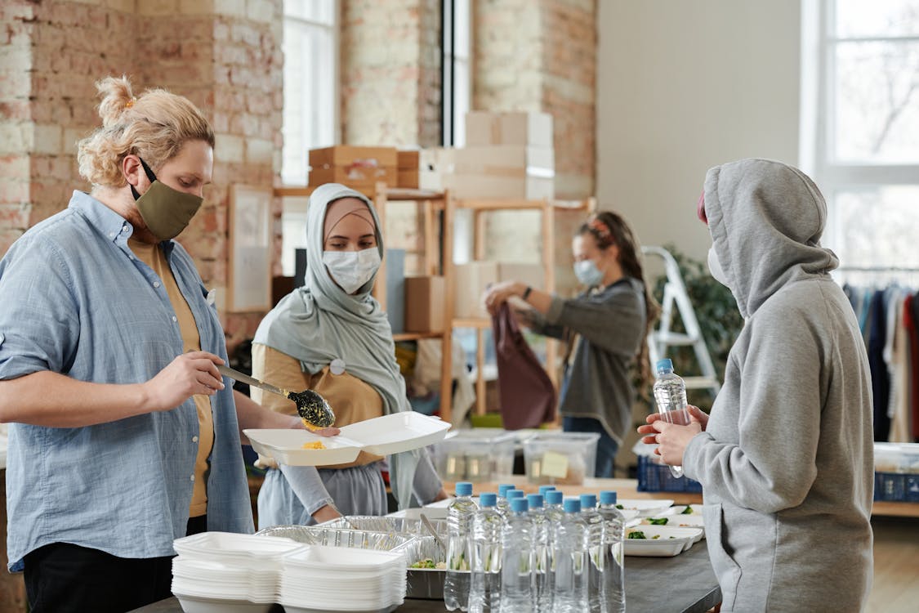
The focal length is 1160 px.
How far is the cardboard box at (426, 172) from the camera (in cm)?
580.9
